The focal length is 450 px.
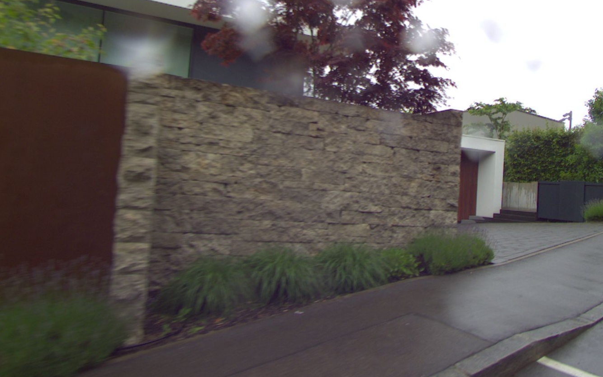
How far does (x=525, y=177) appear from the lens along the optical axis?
1674 centimetres

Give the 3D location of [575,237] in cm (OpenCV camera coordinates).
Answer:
(492, 86, 768)

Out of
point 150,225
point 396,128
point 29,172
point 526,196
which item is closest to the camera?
point 29,172

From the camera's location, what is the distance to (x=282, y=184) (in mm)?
5251

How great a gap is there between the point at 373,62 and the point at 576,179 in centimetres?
1107

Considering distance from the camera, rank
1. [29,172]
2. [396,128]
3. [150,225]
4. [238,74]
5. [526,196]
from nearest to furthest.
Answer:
[29,172] < [150,225] < [396,128] < [238,74] < [526,196]

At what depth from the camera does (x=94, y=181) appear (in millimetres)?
3420

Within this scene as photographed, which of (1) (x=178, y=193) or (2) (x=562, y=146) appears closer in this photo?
(1) (x=178, y=193)

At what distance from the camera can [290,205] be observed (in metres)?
5.28

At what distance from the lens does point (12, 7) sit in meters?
3.92

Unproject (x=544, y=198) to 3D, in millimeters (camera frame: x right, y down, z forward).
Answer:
(7772, 319, 13668)

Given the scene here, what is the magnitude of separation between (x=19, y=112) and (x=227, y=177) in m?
2.13

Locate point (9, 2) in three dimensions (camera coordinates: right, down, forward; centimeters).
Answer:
(-220, -137, 358)

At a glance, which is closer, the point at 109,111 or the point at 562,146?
the point at 109,111

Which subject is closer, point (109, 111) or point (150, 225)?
point (109, 111)

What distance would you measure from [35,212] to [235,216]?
82.1 inches

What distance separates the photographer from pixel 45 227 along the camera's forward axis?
3342 mm

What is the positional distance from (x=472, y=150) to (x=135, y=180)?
14710 mm

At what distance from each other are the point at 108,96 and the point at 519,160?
1674 cm

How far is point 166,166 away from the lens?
4837 mm

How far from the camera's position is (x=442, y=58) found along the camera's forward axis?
5887mm

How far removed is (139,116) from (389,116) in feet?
10.8

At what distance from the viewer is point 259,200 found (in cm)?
515
